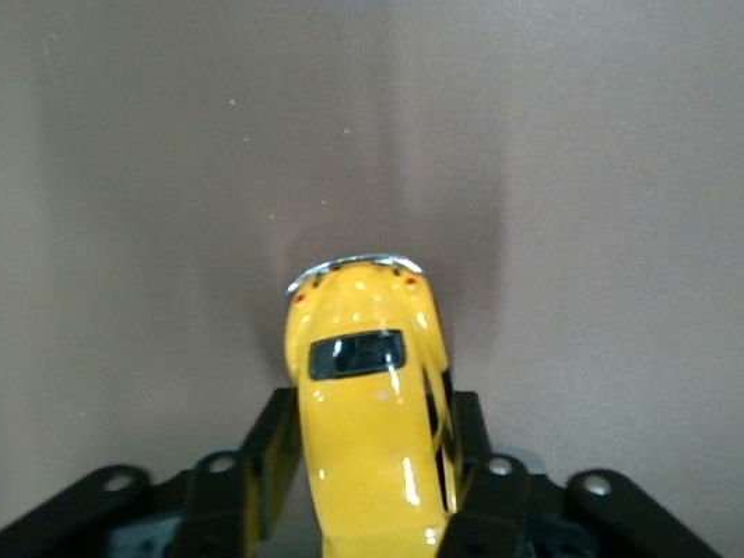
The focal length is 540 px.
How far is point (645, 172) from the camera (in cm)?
16.2
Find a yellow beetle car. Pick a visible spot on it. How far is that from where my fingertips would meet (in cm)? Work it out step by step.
Where the fingertips would meet: at (378, 421), depth ≈ 16.4 cm
Yellow beetle car: at (365, 355), depth ≈ 13.8 cm
Ahead = object depth - fingertip depth = 13.8 - 16.4 = -2.6 cm
Right of the fingertips ≈ -0.2 cm
Down from the fingertips ≈ -2.6 cm
Total distance = √(ahead² + right² + down²) = √((-2.6)² + (-0.2)² + (-2.6)²) = 3.7 cm
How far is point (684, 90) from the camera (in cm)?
16.0
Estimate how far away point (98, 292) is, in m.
0.171
